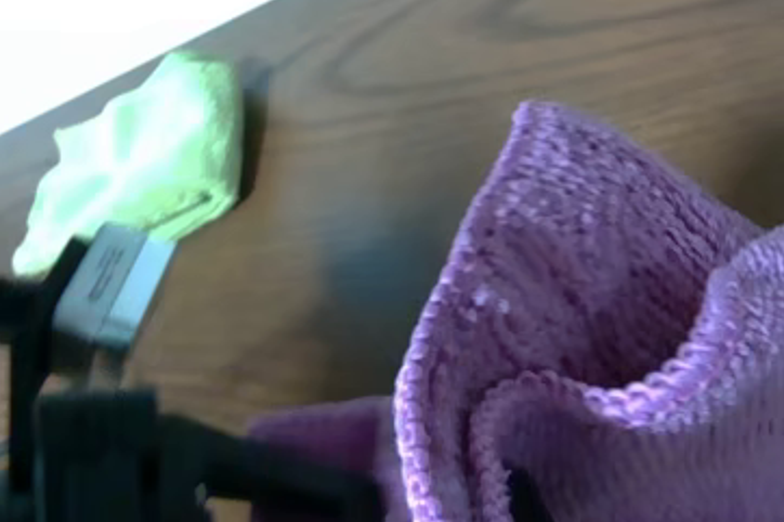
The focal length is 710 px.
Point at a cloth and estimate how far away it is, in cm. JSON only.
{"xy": [146, 174], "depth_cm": 39.9}
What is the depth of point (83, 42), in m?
0.620
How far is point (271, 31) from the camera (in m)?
0.481
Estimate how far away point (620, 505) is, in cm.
11.1
